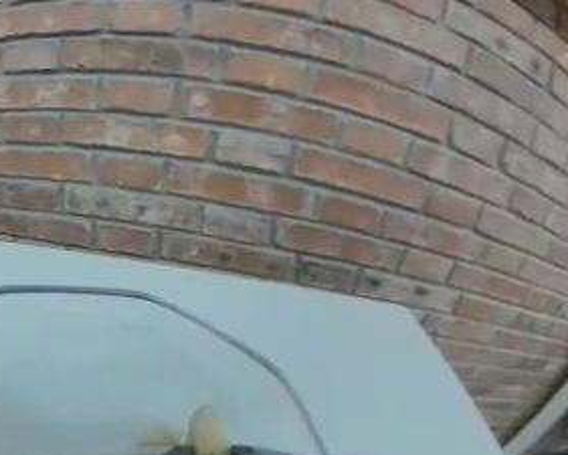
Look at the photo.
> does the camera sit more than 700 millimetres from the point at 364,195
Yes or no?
no
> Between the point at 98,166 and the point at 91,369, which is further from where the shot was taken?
Checking the point at 91,369 against the point at 98,166, the farther from the camera turns out to be the point at 98,166.
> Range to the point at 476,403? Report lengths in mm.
The point at 476,403 appears at a camera distance of 773 millimetres.
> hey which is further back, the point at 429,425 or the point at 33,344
In terms of distance to the camera, between the point at 429,425 and the point at 33,344 the larger belongs to the point at 429,425.
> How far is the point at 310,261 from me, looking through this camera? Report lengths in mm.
Seen from the camera, the point at 310,261 lies at a depth of 544 millimetres.
